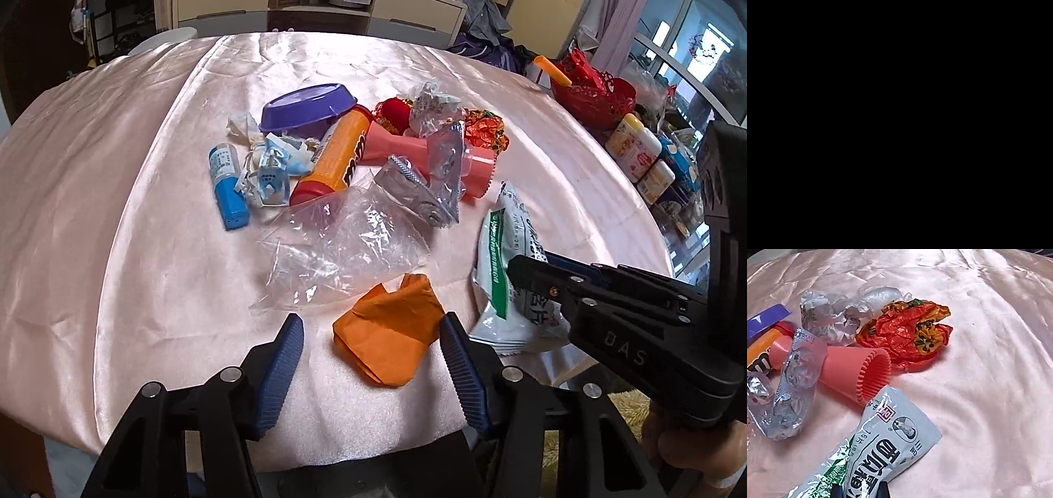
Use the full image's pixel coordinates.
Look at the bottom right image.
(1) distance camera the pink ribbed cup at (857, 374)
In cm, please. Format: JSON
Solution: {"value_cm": 14.4}
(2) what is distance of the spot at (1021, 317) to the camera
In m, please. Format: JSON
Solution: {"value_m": 0.240}
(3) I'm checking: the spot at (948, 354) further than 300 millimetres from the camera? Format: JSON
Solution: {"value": false}
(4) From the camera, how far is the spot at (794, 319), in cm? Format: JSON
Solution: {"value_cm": 25.4}
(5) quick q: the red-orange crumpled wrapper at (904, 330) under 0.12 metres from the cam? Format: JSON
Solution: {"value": false}
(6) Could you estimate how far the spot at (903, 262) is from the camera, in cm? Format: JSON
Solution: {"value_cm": 35.1}
